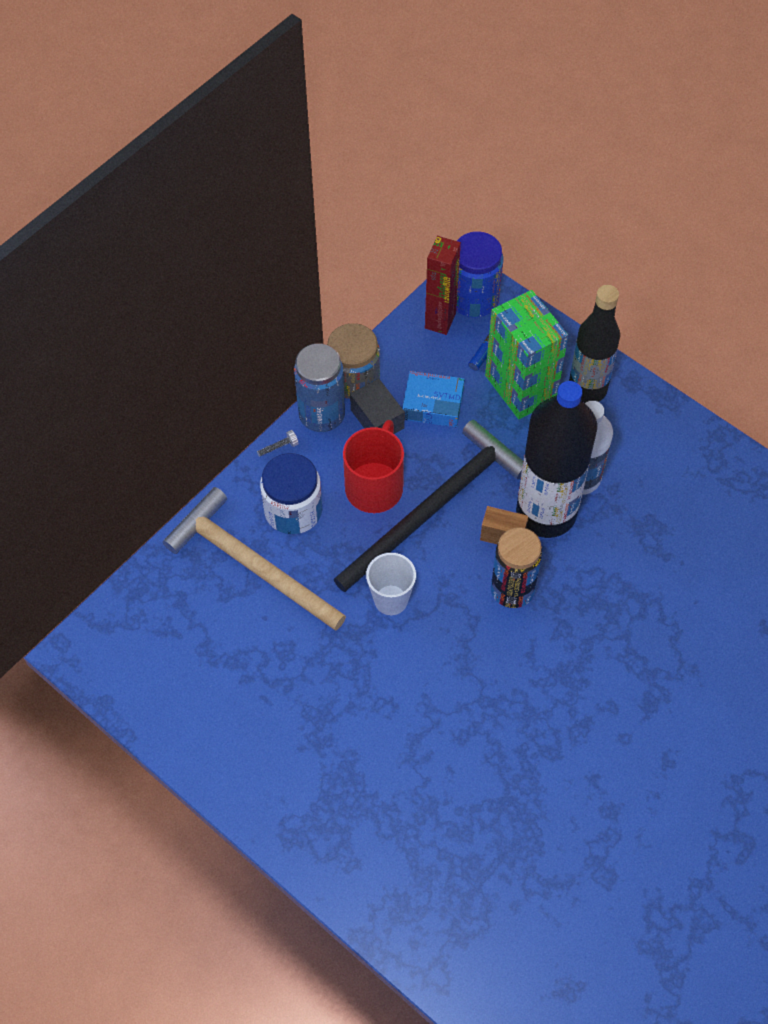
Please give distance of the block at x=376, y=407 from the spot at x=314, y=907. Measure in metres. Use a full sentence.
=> The actual distance between the block at x=376, y=407 and the spot at x=314, y=907 is close to 0.72 m.
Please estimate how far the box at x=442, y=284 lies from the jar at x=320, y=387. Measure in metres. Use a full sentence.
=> As the crow flies, the box at x=442, y=284 to the jar at x=320, y=387 is 0.25 m.
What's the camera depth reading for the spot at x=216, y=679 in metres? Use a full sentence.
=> From the lens, the spot at x=216, y=679 is about 1.97 m away.
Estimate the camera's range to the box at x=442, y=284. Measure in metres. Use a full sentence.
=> Along the camera's viewing axis, the box at x=442, y=284 is 2.14 m out.
